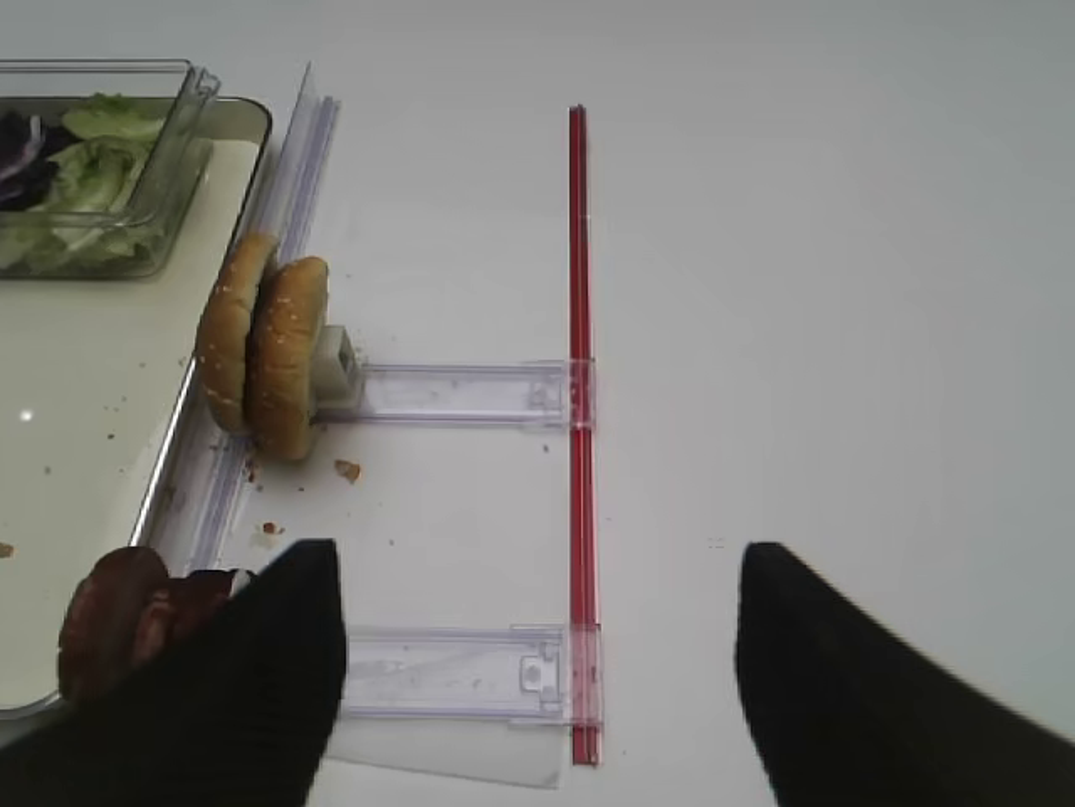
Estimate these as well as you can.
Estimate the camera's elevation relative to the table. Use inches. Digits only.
13.2
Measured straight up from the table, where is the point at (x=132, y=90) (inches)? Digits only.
1.3
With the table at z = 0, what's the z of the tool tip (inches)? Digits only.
8.7
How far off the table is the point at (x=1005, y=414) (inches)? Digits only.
0.0
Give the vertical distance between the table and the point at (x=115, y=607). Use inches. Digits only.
2.8
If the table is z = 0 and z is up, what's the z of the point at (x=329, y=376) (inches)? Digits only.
1.2
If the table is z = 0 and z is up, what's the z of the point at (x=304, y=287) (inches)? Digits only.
3.1
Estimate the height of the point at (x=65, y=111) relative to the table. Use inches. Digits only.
0.9
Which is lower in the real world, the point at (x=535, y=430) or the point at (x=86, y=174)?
point at (x=535, y=430)
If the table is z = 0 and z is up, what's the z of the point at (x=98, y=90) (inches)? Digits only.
1.2
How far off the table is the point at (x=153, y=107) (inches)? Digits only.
1.1
